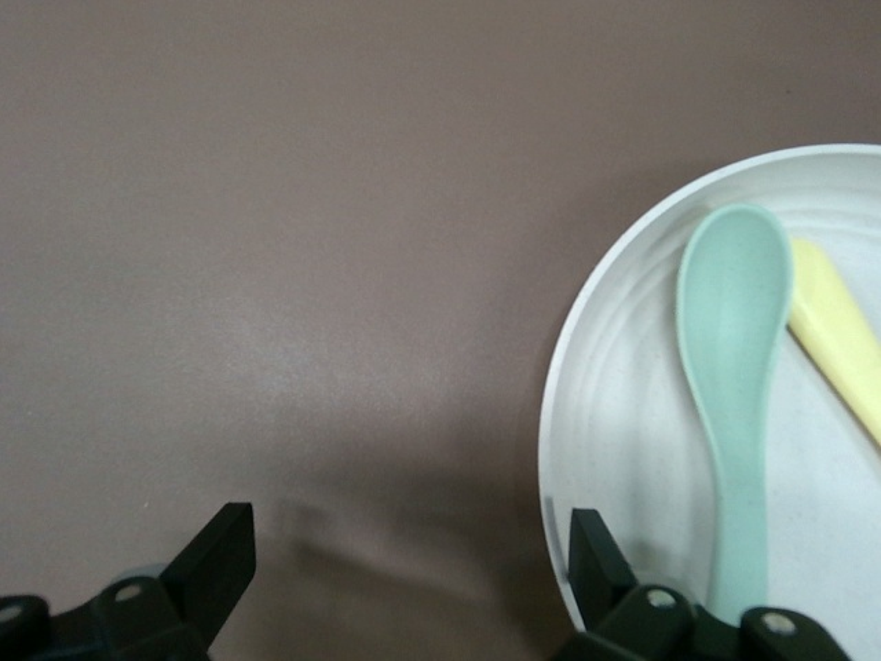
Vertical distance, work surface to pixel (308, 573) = 0.0 centimetres
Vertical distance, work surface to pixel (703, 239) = 1.7 centimetres
